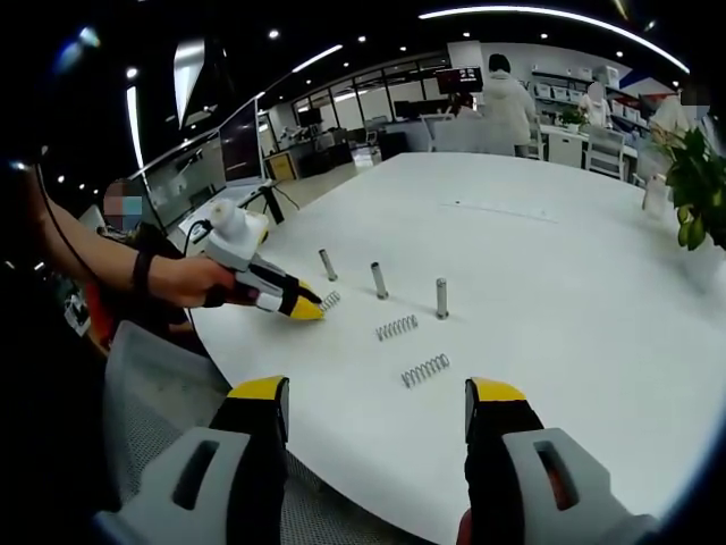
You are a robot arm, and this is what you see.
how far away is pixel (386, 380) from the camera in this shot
That's 9.6 inches.
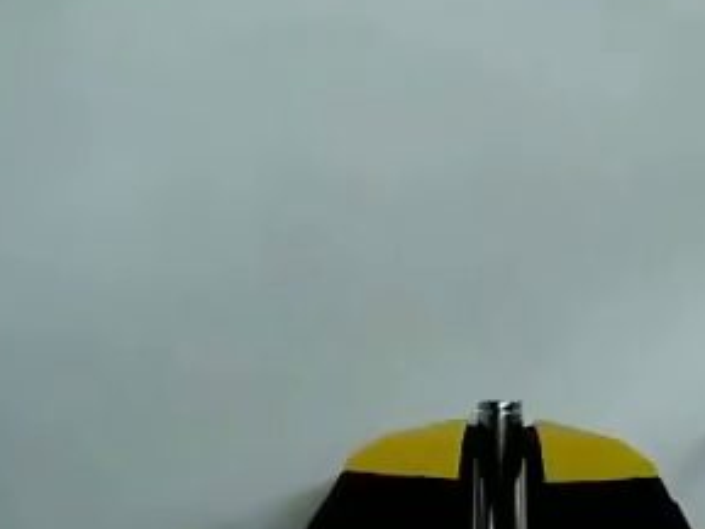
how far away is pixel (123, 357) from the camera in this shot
That's 6.2 inches.
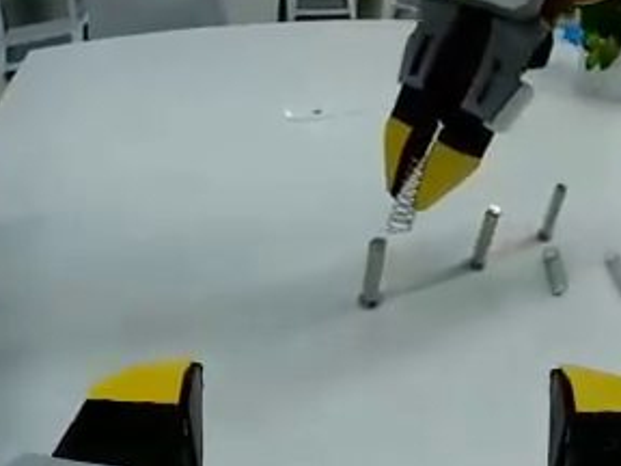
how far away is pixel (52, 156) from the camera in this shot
That's 19.5 inches.
